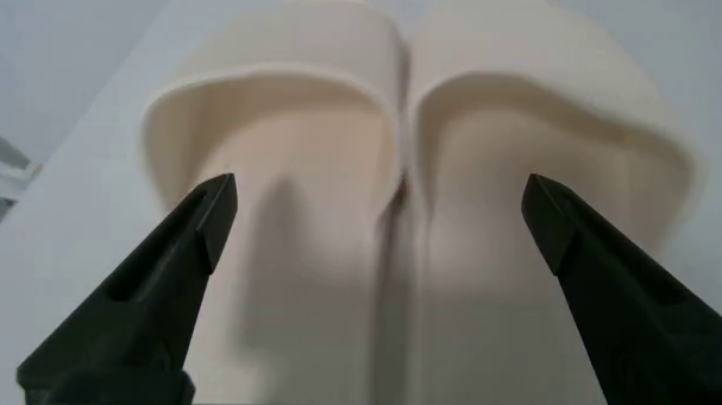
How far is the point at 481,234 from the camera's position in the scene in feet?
0.502

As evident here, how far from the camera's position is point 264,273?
0.494 feet

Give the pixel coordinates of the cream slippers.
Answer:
(406, 171)

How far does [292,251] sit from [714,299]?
156 millimetres

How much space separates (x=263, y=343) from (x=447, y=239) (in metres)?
0.080

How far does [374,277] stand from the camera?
5.80 inches

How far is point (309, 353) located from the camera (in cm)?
13.7

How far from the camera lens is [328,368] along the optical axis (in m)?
0.135

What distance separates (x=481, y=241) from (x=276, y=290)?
0.267ft

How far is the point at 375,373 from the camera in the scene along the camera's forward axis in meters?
0.135

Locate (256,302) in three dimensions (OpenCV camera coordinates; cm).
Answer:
(-4.0, 3.8, 14.6)

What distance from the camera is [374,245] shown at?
0.501 feet

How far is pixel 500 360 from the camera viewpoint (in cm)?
13.2

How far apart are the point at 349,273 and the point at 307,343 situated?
0.097ft

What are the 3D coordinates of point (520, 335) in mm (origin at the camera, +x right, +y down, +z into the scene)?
(55, 46, 135)
